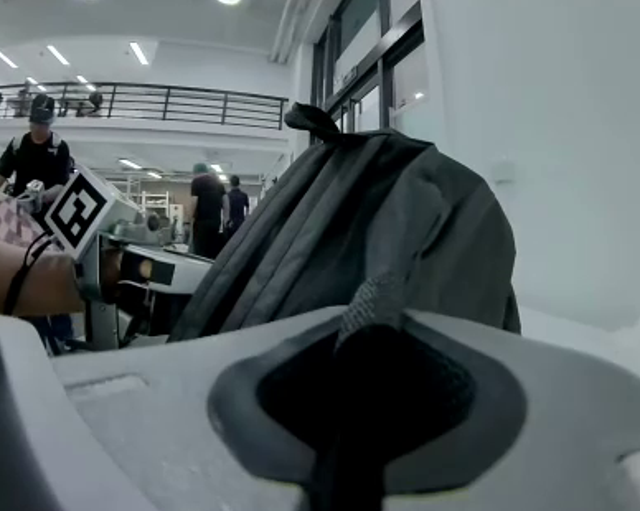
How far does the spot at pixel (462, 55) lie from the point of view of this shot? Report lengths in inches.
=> About 31.9in
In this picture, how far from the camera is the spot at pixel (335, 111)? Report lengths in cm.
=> About 312.9cm
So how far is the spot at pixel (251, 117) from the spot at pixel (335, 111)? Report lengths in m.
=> About 2.648m
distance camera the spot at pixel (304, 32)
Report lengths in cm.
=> About 368.1cm
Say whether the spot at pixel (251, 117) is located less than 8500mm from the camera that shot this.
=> Yep
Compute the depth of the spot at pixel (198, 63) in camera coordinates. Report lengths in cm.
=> About 451.0cm
